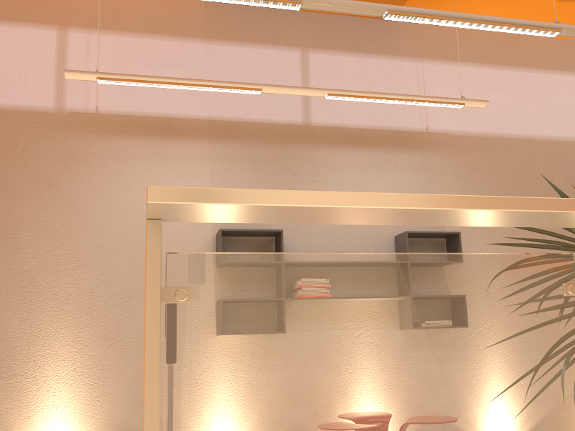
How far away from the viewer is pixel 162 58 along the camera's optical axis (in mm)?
5228

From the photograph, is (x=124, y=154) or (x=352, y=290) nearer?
(x=352, y=290)

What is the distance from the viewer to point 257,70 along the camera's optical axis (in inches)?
212

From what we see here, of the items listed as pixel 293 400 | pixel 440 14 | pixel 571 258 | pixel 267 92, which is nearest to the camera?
pixel 293 400

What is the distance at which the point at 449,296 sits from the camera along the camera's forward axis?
1.38m

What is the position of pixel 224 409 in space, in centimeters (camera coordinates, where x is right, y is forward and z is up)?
(-12, 123, -38)

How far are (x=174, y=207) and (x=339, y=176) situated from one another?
14.0 ft

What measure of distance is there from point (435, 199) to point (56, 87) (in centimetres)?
441

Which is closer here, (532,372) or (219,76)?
(532,372)

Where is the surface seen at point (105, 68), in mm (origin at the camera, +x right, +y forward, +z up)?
(-1439, 5109, 1167)

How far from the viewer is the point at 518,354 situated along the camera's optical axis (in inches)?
54.8

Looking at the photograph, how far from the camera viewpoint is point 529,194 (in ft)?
18.8

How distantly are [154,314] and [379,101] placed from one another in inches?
157

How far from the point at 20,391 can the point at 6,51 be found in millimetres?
2539

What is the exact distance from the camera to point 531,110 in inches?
233

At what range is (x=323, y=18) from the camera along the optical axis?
5628 millimetres

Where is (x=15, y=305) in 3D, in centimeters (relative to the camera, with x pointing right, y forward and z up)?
(-194, 462, -64)

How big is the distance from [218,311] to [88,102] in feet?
13.6

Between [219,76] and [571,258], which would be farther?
[219,76]

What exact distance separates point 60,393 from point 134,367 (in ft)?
1.73

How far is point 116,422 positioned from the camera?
460 cm

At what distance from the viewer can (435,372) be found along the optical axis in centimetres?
134

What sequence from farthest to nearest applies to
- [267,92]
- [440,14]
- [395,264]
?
[267,92], [440,14], [395,264]
